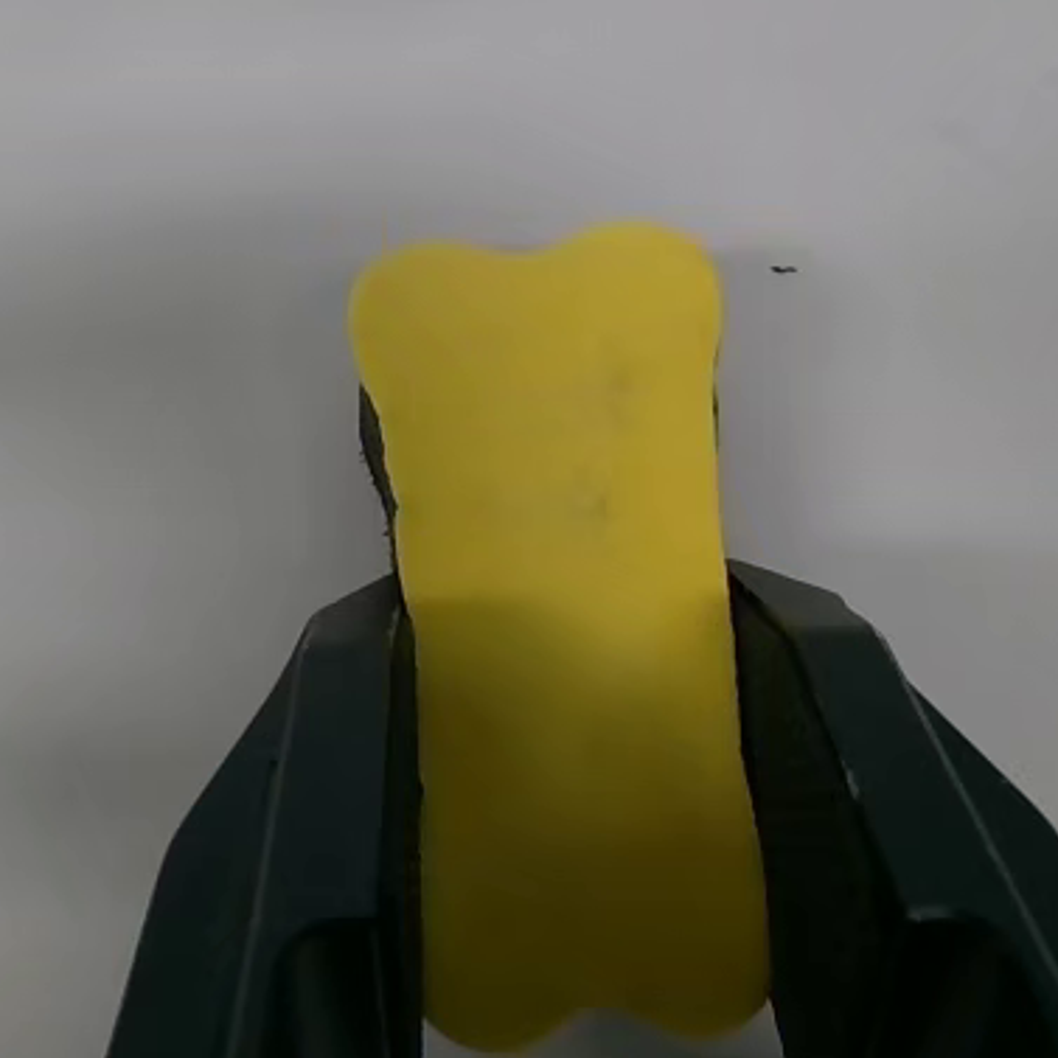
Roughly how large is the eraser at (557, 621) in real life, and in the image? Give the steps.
Real size ≈ 5.9 cm
Opposite edges: (530, 254), (586, 1007)
Size in the image = sqrt((586 - 530)^2 + (1007 - 254)^2) = 755 px
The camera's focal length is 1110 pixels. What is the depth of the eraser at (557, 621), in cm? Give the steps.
Depth = focal length * real size / size in the image = 1110 * 5.9 / 755 = 8.7 cm
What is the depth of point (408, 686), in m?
0.080
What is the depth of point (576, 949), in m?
0.080
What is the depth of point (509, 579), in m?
0.086
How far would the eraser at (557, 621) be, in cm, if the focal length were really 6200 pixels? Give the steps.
Depth = focal length * real size / size in the image = 6200 * 5.9 / 755 = 48.5 cm
